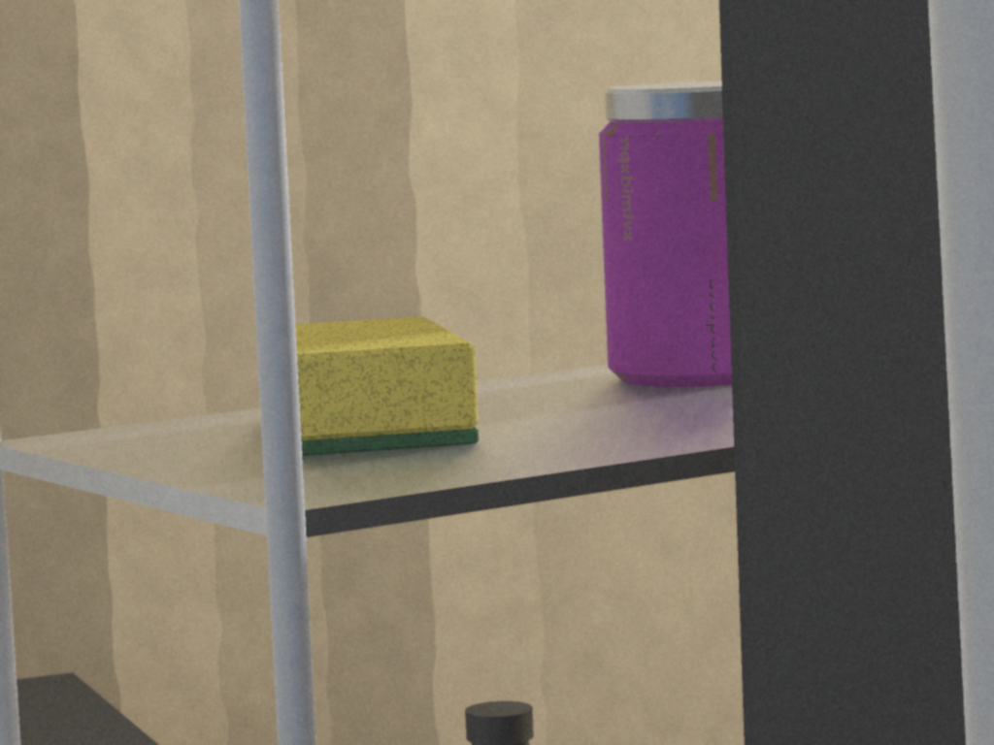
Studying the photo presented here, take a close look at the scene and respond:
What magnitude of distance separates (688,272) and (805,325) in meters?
0.393

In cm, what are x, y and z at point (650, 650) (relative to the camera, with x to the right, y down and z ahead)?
(20.2, 36.5, 413.8)

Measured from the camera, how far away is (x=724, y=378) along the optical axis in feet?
4.541

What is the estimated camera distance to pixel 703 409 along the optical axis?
1313 millimetres

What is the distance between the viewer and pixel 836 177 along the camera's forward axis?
3.171ft

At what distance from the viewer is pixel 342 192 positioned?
408.7 cm

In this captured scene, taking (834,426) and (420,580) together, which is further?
(420,580)

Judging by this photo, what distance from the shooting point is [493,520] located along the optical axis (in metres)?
4.129

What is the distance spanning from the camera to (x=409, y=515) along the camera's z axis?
112.9 centimetres

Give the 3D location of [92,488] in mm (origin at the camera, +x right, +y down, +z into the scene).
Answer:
(-157, 45, 1227)

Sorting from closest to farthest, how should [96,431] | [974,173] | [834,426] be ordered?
[974,173] → [834,426] → [96,431]

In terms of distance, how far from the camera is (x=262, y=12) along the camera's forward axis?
42.23 inches

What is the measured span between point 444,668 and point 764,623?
10.392ft

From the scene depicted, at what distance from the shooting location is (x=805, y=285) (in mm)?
981

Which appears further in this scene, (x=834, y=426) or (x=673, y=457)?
(x=673, y=457)

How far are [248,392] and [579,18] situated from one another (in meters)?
0.649

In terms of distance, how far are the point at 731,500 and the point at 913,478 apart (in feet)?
10.357
